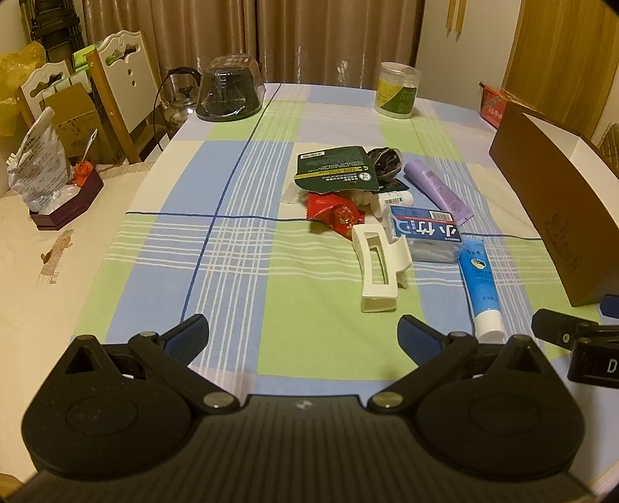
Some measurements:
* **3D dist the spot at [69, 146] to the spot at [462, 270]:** 124 centimetres
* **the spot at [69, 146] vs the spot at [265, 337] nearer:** the spot at [265, 337]
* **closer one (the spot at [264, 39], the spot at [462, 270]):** the spot at [462, 270]
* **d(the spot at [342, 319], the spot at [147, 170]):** 86 centimetres
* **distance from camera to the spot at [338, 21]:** 111 centimetres
